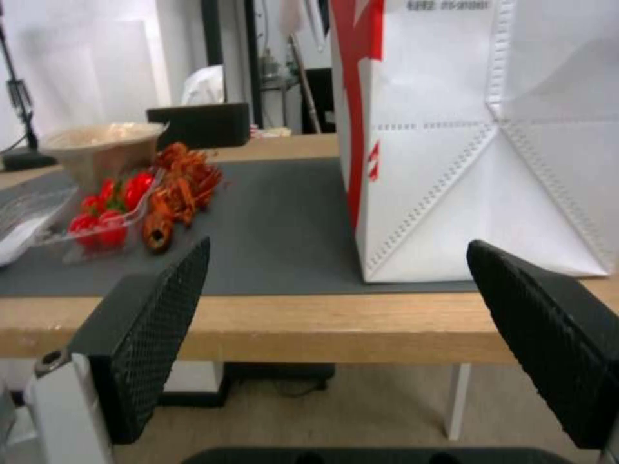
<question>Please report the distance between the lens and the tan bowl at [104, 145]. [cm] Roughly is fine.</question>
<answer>It's 44cm away.</answer>
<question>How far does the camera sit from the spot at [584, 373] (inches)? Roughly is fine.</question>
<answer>Close to 3in.</answer>
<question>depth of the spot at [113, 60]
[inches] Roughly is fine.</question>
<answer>Roughly 31in from the viewpoint.</answer>
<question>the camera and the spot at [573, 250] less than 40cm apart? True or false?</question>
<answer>True.</answer>
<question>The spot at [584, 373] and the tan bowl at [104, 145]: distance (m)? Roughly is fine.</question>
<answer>That's roughly 0.53m.</answer>
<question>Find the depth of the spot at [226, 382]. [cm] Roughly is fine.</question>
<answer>It's 114cm away.</answer>
